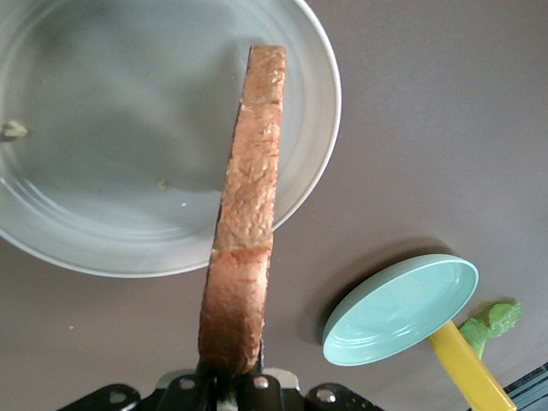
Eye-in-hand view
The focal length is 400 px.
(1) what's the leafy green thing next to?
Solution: it's next to the yellow object on the right side.
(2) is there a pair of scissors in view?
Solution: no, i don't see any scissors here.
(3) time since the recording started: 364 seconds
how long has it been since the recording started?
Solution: it's been 364 seconds since the recording started.
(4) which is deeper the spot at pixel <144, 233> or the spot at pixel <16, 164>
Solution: spot at pixel <144, 233>
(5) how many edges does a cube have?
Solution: a cube has 12 edges.
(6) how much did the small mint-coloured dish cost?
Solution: i can't tell its price from a photo.
